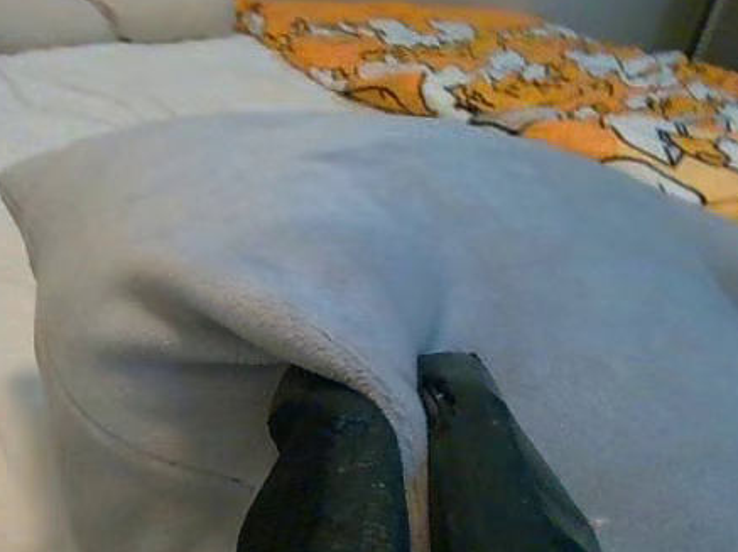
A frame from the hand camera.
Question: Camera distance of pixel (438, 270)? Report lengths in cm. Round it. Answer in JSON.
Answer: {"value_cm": 12}

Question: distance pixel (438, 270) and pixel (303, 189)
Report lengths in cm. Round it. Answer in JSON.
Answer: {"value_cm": 3}

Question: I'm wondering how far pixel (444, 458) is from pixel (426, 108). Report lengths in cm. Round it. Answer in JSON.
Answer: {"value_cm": 91}

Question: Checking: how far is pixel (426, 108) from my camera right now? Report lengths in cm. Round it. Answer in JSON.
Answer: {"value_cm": 95}

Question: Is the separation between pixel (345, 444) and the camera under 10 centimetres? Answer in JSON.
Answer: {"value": true}

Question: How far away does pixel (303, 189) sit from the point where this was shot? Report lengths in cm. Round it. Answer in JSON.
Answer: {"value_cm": 13}

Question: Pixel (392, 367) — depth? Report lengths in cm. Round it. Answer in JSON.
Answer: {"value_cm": 8}

